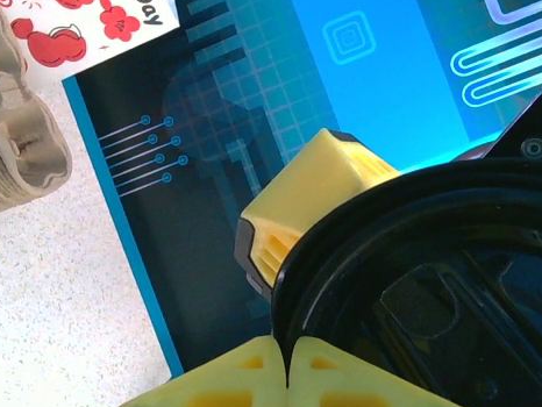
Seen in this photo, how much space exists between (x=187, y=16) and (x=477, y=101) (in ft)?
1.69

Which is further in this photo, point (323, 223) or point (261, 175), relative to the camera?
point (261, 175)

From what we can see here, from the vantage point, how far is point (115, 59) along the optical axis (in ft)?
2.68

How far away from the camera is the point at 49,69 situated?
20.43 inches

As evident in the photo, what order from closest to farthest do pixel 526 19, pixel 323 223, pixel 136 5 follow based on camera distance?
pixel 323 223 < pixel 136 5 < pixel 526 19

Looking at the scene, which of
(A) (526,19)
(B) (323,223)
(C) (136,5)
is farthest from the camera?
(A) (526,19)

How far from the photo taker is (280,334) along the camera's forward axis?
0.301 ft

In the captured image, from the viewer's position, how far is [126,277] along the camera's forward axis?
737mm

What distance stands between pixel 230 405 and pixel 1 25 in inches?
20.55

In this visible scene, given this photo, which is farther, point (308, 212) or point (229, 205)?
point (229, 205)

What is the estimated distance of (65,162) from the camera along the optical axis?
50.5 cm

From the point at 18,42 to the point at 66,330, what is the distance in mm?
336

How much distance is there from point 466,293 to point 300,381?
4.2 cm

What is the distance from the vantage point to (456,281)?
0.303 feet

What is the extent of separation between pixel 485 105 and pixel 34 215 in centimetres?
68.7

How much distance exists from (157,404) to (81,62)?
0.53m

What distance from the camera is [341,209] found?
91 mm

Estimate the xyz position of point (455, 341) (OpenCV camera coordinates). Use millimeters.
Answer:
(37, 28, 91)

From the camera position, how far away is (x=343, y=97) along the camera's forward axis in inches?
29.86

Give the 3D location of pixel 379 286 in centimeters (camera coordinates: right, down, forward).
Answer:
(2.3, 1.8, 9.7)

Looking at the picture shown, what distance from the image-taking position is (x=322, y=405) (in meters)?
0.07

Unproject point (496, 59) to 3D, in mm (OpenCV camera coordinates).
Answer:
(365, -233, 717)

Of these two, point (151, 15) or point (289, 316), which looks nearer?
point (289, 316)
